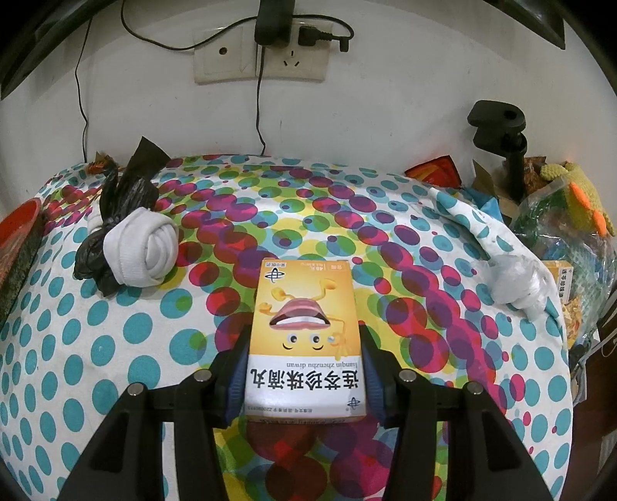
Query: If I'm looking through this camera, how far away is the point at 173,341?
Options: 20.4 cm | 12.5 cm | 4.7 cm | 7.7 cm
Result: 12.5 cm
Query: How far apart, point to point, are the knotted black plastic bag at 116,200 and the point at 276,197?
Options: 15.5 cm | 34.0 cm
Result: 15.5 cm
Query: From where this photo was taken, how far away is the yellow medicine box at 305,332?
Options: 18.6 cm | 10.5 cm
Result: 10.5 cm
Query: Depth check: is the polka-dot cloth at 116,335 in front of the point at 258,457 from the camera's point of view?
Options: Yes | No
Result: No
